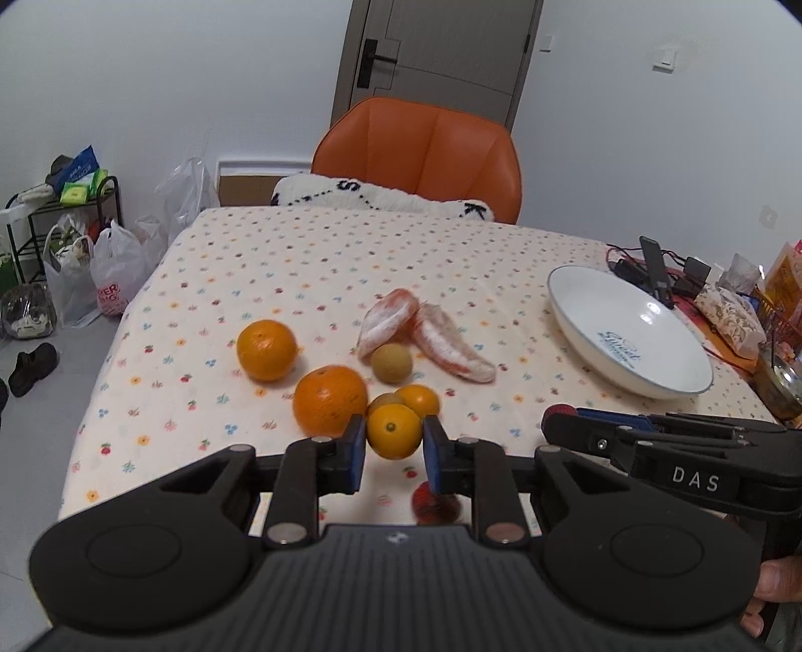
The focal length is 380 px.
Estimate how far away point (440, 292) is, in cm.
36.5
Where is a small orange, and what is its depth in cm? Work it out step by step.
Location: (265, 342)
Edges: (259, 320), (274, 380)
Apparent size = √((274 - 259)² + (380 - 320)²) = 62 px
True size ≈ 3.8 cm
Distance = focal length × true size / apparent size = 380 × 3.8 / 62 = 23.3 cm
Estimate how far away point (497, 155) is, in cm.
75.9
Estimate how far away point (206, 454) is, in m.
0.180
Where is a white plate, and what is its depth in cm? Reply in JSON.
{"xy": [633, 340], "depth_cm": 35.6}
